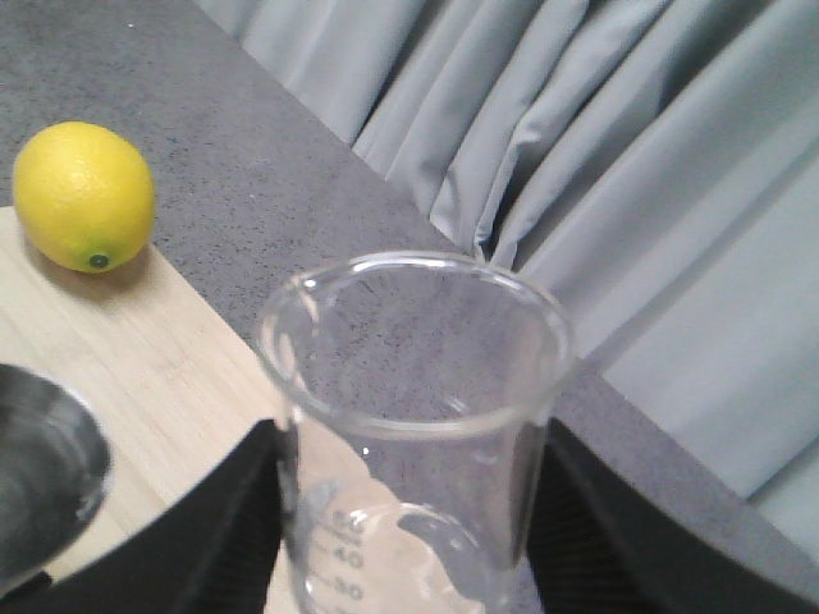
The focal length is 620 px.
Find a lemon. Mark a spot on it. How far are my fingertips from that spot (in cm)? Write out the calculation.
Where the fingertips would meet: pixel (417, 463), depth ≈ 11.7 cm
Lemon: pixel (81, 179), depth ≈ 29.1 cm
Forward = object depth - fingertip depth = 29.1 - 11.7 = 17.4 cm
Right of the fingertips ≈ -15.4 cm
Down from the fingertips ≈ -8.4 cm
Distance = √(forward² + right² + down²) = √(17.4² + (-15.4)² + (-8.4)²) = 24.7 cm
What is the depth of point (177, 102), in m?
0.553
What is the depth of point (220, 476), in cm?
9.0
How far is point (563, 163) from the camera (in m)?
0.558
